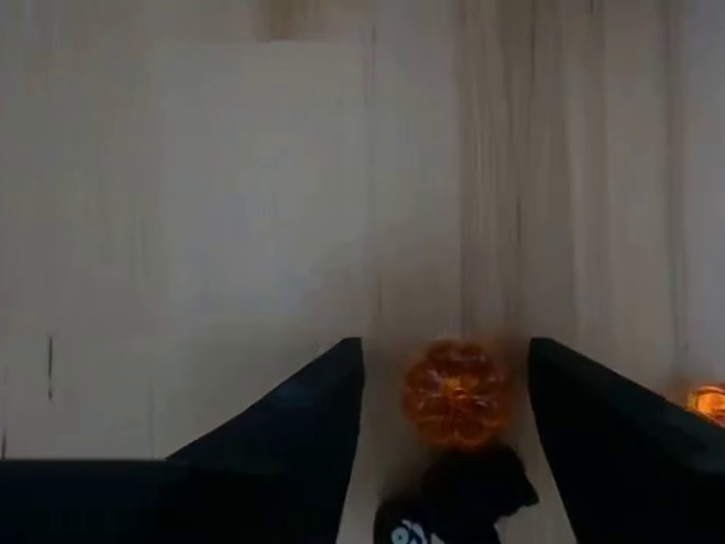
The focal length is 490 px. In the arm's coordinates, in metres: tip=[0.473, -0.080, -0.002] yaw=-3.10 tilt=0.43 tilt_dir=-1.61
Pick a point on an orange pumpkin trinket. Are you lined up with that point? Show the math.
Orange pumpkin trinket: pixel (456, 395)
Where the gripper would land: (446, 357)
Gap right in the image: about 0.001 m
Gap up in the image: about -0.006 m
Image right, in the arm's axes = (cos(yaw), sin(yaw)) = (cos(-3.10), sin(-3.10)) = (-0.999, -0.042)
Image up, in the arm's axes = (-sin(yaw), cos(yaw)) = (0.042, -0.999)
Move = gap right * image right + gap up * image up = 0.001 * (-0.999, -0.042) + (-0.006) * (0.042, -0.999) = (-0.001, 0.006) m
Target = tip + move = (0.473, -0.080) + (-0.001, 0.006) = (0.472, -0.074) m
Distance to move = sqrt((-0.001)^2 + 0.006^2) = 0.006 m
Lined up (within 0.02 m)? 0.006 < 0.02, so yes
